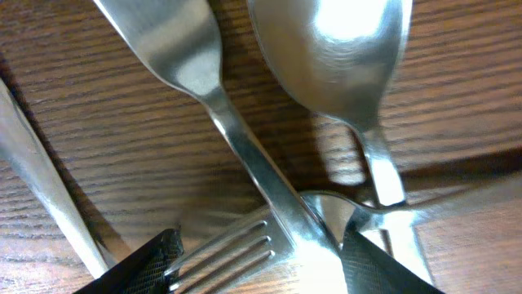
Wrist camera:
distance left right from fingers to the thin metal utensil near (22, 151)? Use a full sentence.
To be in line with the thin metal utensil near (22, 151), the fingertips should slide 7.9 cm left.
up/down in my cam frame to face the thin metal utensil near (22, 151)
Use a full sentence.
In this camera frame, the fingers aim at the thin metal utensil near (22, 151) once they move up.
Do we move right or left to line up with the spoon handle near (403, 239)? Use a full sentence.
Measured against the claw, the spoon handle near (403, 239) lies right.
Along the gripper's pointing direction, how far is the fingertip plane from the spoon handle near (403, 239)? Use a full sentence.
Projected onto the approach axis, the distance from the fingertips to the spoon handle near (403, 239) comes to 0.6 cm.
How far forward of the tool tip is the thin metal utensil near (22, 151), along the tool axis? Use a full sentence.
Depth-wise, along the approach, the thin metal utensil near (22, 151) lies in front of the fingers by 0.7 cm.
